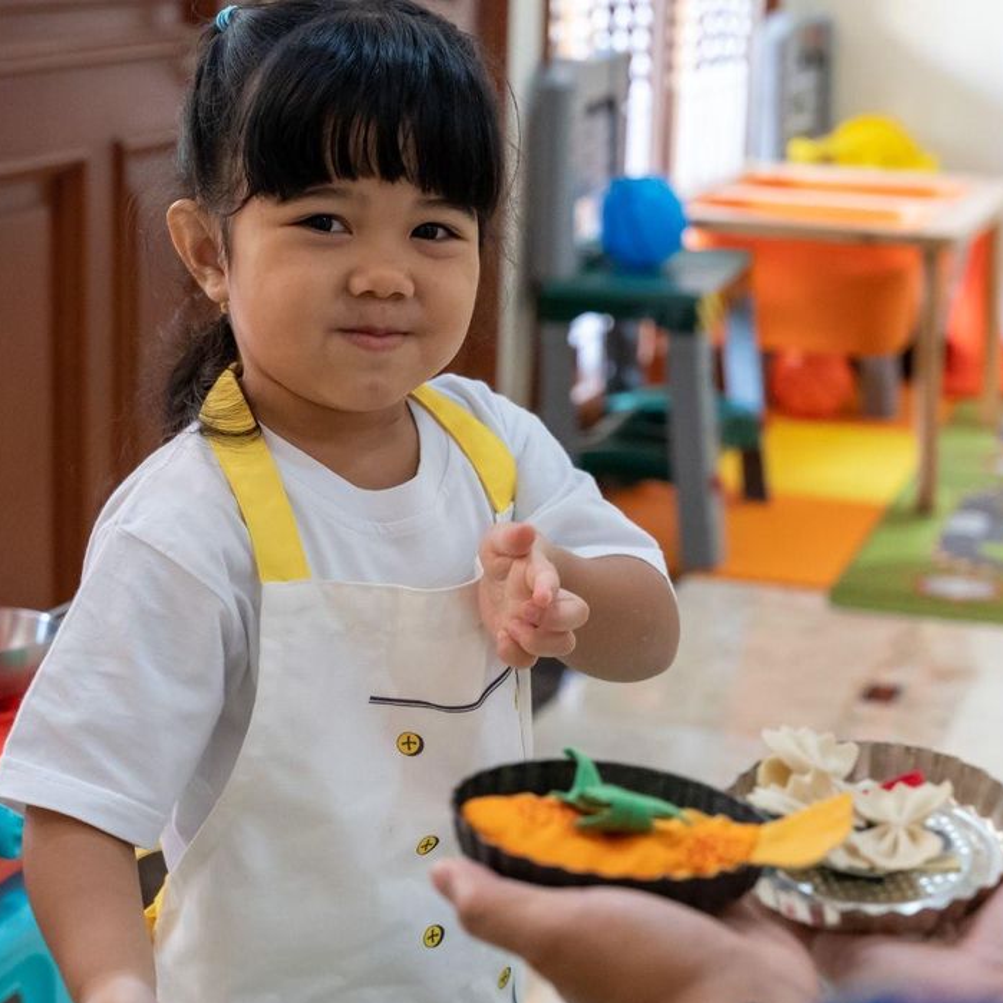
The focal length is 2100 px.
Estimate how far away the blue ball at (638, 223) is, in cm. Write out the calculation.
Edges: (644, 175), (644, 271)
Real size ~ 19.2 cm
Size in pixels = 271 - 175 = 96 px
Depth = focal length * real size / size in pixels = 2100 * 19.2 / 96 = 420.0 cm
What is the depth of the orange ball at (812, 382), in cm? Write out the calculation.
Edges: (767, 386), (858, 386)
Real size ~ 24.9 cm
Size in pixels = 858 - 767 = 91 px
Depth = focal length * real size / size in pixels = 2100 * 24.9 / 91 = 574.6 cm
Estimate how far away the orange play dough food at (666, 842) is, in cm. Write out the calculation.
Edges: (464, 820), (855, 820)
Real size ~ 16.3 cm
Size in pixels = 855 - 464 = 391 px
Depth = focal length * real size / size in pixels = 2100 * 16.3 / 391 = 87.5 cm
